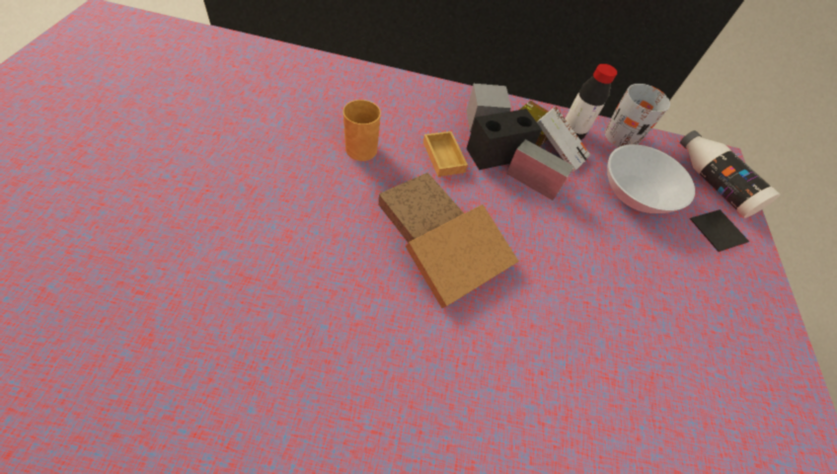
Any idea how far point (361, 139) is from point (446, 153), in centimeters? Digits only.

14.1

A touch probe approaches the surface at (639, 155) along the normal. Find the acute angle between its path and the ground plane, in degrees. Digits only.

28

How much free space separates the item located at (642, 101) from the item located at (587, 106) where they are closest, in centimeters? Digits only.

3.2

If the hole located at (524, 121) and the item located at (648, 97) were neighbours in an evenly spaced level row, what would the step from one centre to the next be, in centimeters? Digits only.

21.9

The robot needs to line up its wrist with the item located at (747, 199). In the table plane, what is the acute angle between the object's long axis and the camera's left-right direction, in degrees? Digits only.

66

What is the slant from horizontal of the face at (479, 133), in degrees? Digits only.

89

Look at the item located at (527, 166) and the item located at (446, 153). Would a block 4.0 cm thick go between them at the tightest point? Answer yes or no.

yes

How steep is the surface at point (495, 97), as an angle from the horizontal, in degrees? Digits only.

0

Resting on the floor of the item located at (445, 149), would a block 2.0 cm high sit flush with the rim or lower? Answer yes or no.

no

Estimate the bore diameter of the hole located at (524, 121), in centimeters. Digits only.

2.4

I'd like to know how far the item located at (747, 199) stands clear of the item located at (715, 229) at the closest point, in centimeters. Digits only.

1.9

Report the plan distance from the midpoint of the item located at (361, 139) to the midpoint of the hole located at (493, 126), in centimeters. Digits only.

19.2

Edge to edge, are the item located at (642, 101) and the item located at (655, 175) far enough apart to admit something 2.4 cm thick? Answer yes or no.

yes

